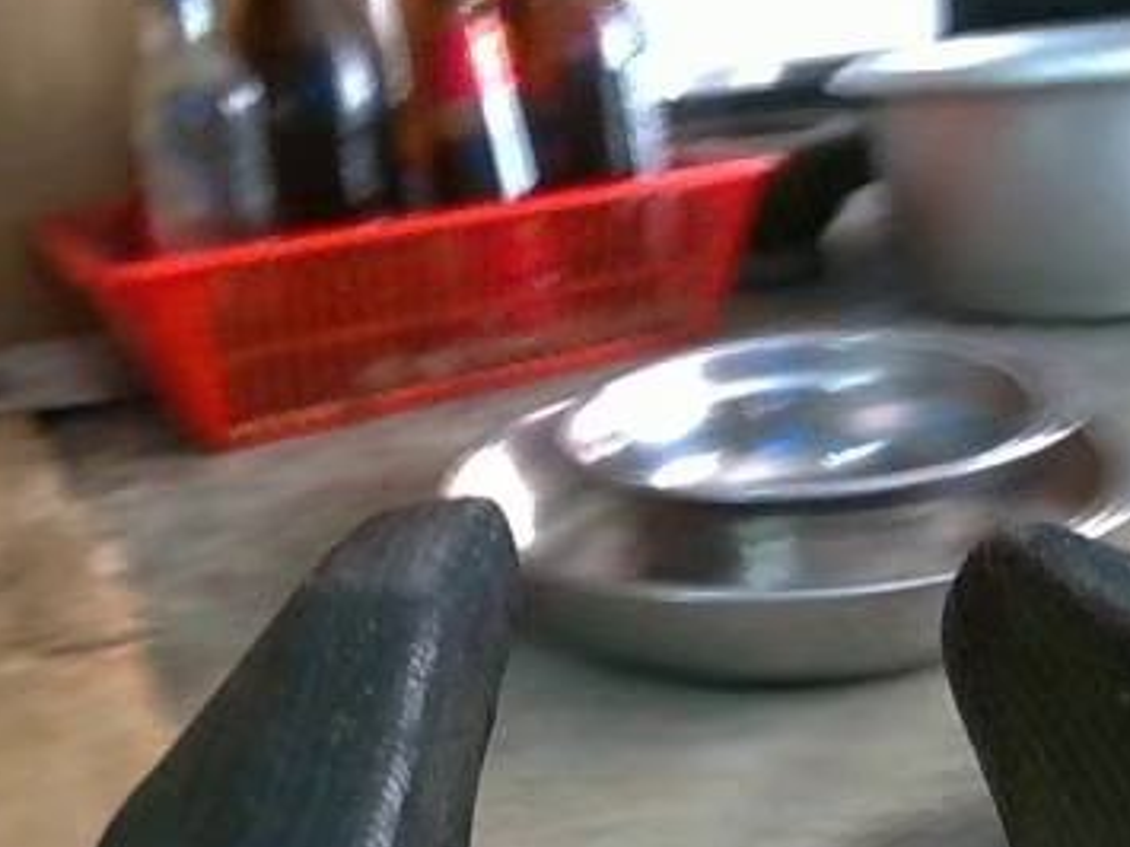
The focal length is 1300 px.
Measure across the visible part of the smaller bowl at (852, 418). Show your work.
Actual span ≈ 13.6 cm
Edges: (561, 429), (1054, 411)
Apparent span = √((1054 - 561)² + (429 - 411)²) = 493 px
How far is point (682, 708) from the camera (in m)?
0.303
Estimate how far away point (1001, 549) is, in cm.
9.7
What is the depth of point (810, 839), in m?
0.253
